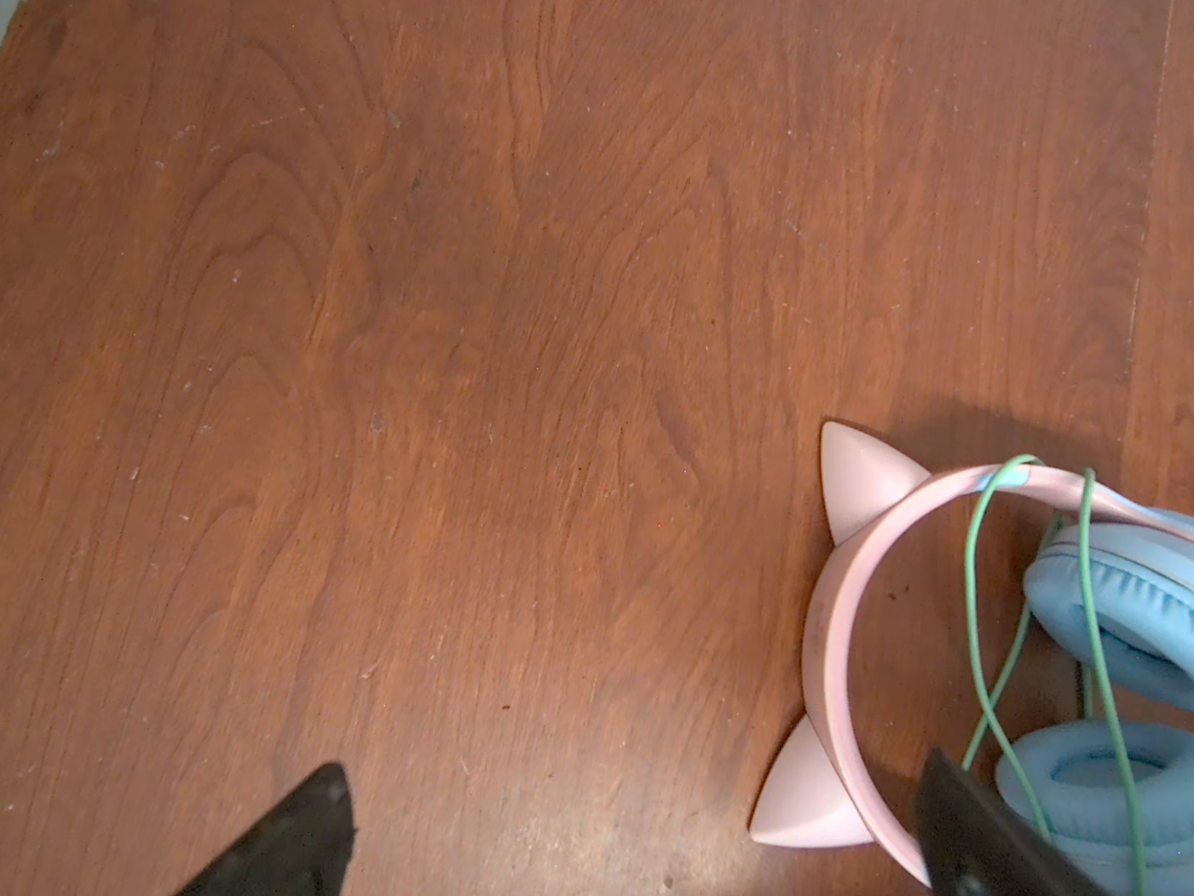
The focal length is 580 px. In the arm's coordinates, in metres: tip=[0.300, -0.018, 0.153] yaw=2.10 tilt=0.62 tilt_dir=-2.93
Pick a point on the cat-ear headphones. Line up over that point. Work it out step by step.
Cat-ear headphones: pixel (827, 627)
Spot straight below the gripper: (555, 636)
Offset right in the image ~ 0.106 m
Offset up in the image ~ 0.002 m
Image right, in the arm's axes = (cos(yaw), sin(yaw)) = (cos(2.10), sin(2.10)) = (-0.505, 0.863)
Image up, in the arm's axes = (-sin(yaw), cos(yaw)) = (-0.863, -0.505)
Move = offset right * image right + offset up * image up = 0.106 * (-0.505, 0.863) + 0.002 * (-0.863, -0.505) = (-0.055, 0.090) m
New position = tip + move = (0.300, -0.018) + (-0.055, 0.090) = (0.245, 0.072) m
Distance to move = sqrt((-0.055)**2 + 0.090**2) = 0.105 m
Already lined up (within 0.02 m)? 0.105 >= 0.02, so no
